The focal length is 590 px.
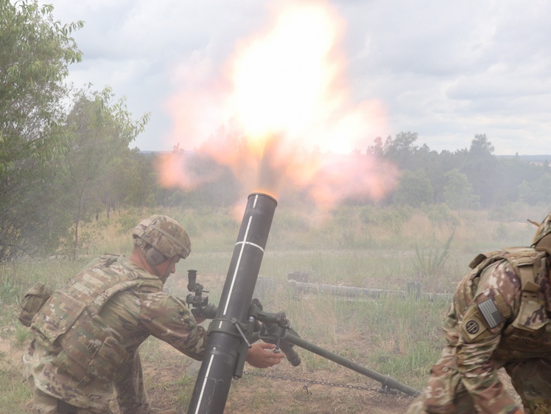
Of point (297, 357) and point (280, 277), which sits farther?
point (280, 277)

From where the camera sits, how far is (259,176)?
17.6 ft

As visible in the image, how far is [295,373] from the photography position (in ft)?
22.0

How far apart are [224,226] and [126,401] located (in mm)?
18478

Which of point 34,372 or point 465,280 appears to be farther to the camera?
point 34,372

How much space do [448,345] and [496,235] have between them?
18.4 metres

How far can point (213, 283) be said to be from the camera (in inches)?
436

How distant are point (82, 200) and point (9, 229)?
242 centimetres

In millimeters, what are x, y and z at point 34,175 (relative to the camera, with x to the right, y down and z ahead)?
(-4636, -610, 11372)

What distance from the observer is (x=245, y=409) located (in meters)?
5.80

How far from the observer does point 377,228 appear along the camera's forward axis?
2241 cm

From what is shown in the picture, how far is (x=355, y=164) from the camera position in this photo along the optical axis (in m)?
30.5

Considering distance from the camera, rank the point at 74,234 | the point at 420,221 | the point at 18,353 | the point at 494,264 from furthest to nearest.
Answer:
the point at 420,221, the point at 74,234, the point at 18,353, the point at 494,264

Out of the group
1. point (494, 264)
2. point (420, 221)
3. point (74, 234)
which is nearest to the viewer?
point (494, 264)

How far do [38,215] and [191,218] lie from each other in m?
11.4

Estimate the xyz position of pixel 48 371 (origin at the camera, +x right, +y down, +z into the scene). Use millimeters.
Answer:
(-1592, 1151, 4135)

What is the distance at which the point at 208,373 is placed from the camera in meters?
4.09

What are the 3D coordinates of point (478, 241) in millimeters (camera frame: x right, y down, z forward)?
(6520, 1113, 19186)

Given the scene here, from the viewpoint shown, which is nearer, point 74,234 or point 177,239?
point 177,239

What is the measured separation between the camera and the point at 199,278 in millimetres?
11517

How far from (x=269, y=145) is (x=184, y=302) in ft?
7.25

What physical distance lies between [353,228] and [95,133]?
11.4 meters

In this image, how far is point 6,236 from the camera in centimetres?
1184
